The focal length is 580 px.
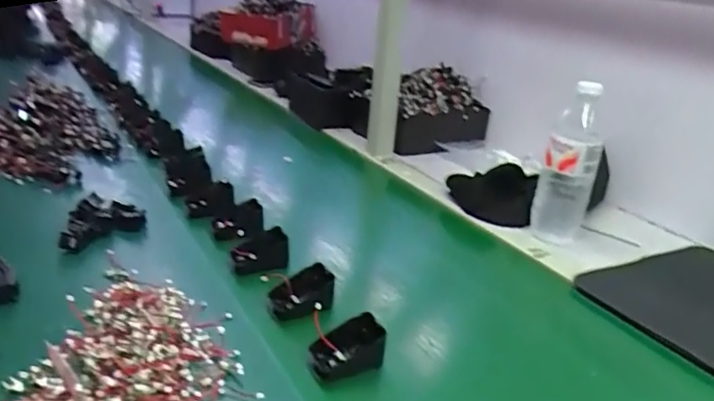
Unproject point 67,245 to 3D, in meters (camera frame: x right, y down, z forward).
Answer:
(-0.338, 0.053, 0.681)

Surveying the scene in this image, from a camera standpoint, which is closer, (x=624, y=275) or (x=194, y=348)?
(x=194, y=348)

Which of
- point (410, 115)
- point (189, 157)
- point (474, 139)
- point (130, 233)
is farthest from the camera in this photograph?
point (474, 139)

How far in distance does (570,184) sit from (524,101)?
426 millimetres

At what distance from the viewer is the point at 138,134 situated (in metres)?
1.059

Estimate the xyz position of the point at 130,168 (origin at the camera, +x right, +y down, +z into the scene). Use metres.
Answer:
(-0.367, -0.051, 0.941)

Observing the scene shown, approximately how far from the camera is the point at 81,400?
0.454 metres

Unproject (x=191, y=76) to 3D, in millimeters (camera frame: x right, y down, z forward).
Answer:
(-529, -397, 1862)

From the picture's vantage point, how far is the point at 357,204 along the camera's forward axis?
1.262 metres

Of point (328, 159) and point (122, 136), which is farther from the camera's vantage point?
point (328, 159)

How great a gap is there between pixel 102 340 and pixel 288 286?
0.190 m

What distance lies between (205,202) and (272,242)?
16.6 centimetres

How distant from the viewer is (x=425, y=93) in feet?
4.136

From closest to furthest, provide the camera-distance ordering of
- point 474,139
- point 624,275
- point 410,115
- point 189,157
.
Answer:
point 624,275 < point 189,157 < point 410,115 < point 474,139

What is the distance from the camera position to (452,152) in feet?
3.945

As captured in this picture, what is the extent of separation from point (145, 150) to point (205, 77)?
0.756 metres

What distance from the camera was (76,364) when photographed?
1.632 feet

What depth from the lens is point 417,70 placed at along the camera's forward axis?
1294 millimetres

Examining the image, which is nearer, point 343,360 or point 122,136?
point 343,360

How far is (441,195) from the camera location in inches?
39.92

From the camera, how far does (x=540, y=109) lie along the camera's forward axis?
1.214 metres

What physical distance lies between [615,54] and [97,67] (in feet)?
3.982

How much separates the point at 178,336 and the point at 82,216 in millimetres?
284
